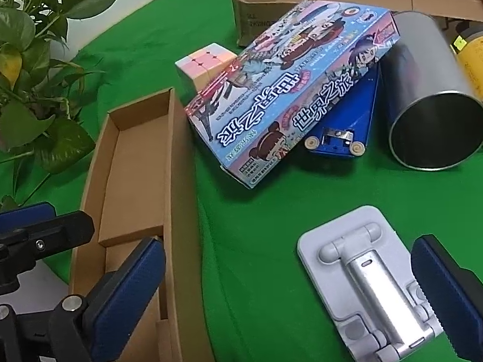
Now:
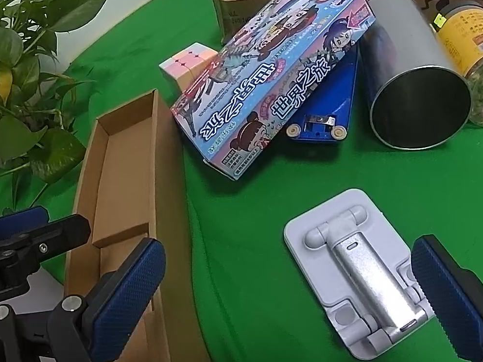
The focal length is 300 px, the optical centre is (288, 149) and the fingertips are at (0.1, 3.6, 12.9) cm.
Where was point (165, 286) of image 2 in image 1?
[175, 291]
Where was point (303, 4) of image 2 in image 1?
[328, 15]
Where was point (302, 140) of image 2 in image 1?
[320, 153]
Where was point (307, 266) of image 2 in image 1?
[320, 280]
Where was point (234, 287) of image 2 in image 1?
[245, 296]
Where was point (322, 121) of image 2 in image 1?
[340, 135]
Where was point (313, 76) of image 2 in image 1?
[336, 90]
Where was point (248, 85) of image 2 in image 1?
[270, 93]
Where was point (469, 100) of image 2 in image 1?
out of view
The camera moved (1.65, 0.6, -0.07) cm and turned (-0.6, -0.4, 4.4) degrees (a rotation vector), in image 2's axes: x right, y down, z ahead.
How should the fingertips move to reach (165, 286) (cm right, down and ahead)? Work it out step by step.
Match in image 1: (175, 291)
Lens distortion: too large to triangulate
Estimated depth ≈ 15.2 cm
Right of the camera ≈ -7.2 cm
Down from the camera ≈ 8.1 cm
From the fingertips = (right, down, depth) − fingertips = (-7.2, 8.1, 15.2) − (0.1, 3.6, 12.9) = (-7.3, 4.5, 2.3) cm
Between the fingers? no
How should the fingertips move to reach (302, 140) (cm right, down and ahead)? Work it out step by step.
Match in image 1: (320, 153)
Lens distortion: small
With the camera's turn undone = (320, 153) rotated by (0.6, 0.4, -4.4) degrees = (322, 147)
Shift in x = 322 − 302 = 20 px
Pixels from centre = 322 − 288 = 34 px
Depth = (focal length × move right − pixels from centre × move ahead) / shift = (300 × 1.65 − 34 × (-0.07)) / 20 = (495 − (-2.38)) / 20 = 497.38 / 20 = 24.9 cm
Right of the camera = (x − centre x) × depth / focal length = (302 − 288) × 24.9 / 300 = 1.2 cm
Down from the camera = (y − centre y) × depth / focal length = (140 − 149) × 24.9 / 300 = -0.7 cm
From the fingertips = (right, down, depth) − fingertips = (1.2, -0.7, 24.9) − (0.1, 3.6, 12.9) = (1.1, -4.3, 12.0) cm
Between the fingers? no
